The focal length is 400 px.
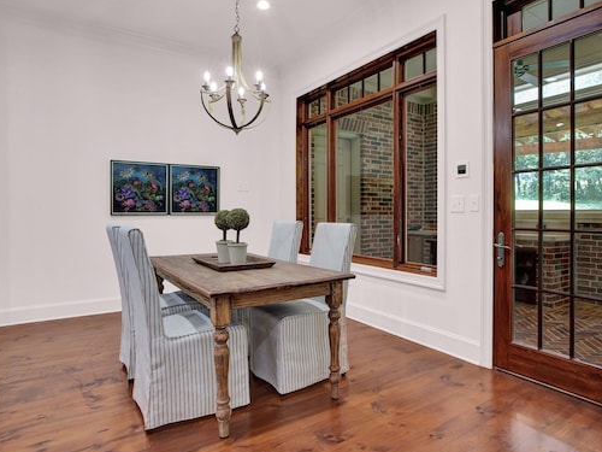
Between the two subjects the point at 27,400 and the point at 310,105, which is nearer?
the point at 27,400

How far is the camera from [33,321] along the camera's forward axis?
4.27 m

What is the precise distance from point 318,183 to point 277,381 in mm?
3078

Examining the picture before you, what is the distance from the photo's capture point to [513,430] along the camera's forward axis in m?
1.95

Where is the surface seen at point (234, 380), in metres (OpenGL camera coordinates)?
(-0.36, -0.84, -2.25)

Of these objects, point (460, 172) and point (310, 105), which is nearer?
point (460, 172)

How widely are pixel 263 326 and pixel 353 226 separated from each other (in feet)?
2.93

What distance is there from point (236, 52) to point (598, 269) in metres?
2.78

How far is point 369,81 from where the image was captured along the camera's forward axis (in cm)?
414

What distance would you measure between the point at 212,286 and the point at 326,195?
298 centimetres

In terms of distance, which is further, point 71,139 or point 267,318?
point 71,139

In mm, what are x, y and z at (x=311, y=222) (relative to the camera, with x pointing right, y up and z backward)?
(144, 48, -5213)

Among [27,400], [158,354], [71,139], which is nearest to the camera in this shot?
[158,354]

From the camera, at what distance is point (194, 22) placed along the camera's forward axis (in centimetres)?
429

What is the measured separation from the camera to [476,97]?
2819 mm

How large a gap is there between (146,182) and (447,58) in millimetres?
3449

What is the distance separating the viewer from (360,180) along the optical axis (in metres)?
4.70

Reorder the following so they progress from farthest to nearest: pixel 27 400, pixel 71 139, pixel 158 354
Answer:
pixel 71 139, pixel 27 400, pixel 158 354

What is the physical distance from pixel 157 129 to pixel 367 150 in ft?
8.00

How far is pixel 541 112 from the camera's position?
95.8 inches

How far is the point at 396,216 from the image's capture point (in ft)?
12.0

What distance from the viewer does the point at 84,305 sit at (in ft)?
14.8

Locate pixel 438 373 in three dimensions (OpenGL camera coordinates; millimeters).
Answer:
(948, -1005, -2699)
